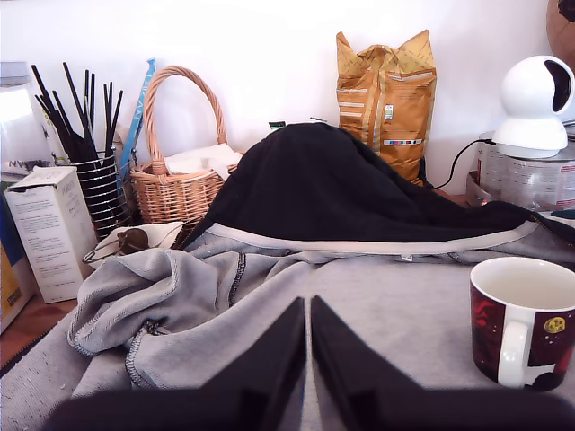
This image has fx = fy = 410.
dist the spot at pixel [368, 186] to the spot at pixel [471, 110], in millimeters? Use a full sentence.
In the real scene, the spot at pixel [368, 186] and the spot at pixel [471, 110] are separated by 277 millimeters, point to point.
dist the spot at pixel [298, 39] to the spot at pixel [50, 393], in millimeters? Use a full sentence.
In the real scene, the spot at pixel [298, 39] and the spot at pixel [50, 393] are separated by 556 millimeters, point to point.
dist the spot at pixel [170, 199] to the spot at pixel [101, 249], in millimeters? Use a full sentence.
In the real scene, the spot at pixel [170, 199] and the spot at pixel [101, 249] are separated by 115 millimeters, point to point.
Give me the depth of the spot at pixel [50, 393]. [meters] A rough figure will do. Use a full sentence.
The spot at pixel [50, 393] appears at a camera distance of 0.32 meters.
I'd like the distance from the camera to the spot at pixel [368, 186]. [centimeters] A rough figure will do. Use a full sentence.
The camera is separated from the spot at pixel [368, 186] by 52 centimeters.
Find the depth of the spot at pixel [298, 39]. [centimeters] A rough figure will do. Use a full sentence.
The spot at pixel [298, 39] lies at roughly 63 centimeters from the camera.
